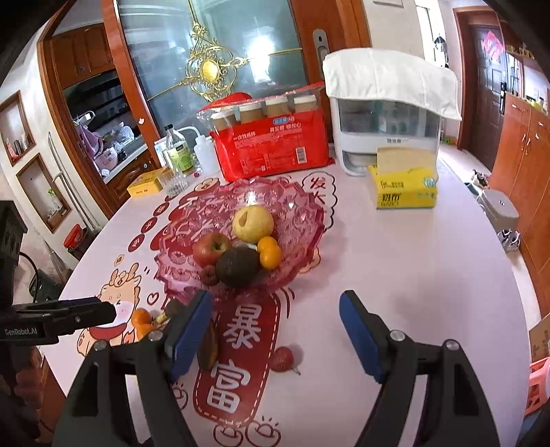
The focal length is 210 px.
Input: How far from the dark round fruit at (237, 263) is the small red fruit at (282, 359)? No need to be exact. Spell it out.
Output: thirteen centimetres
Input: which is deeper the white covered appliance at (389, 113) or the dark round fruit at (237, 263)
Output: the white covered appliance
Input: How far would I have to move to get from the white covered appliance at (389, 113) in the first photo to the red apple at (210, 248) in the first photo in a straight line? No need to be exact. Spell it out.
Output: forty-three centimetres
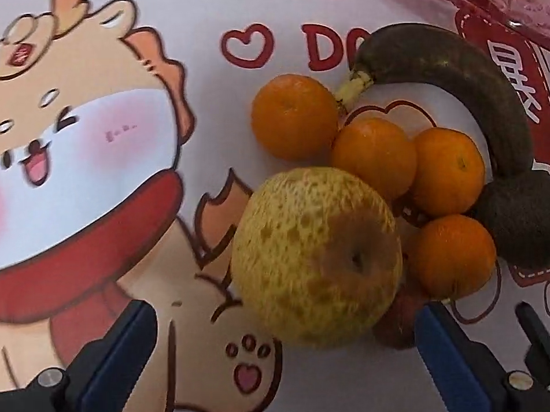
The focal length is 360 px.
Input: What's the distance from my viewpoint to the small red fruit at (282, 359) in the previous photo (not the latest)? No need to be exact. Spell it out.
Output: twenty centimetres
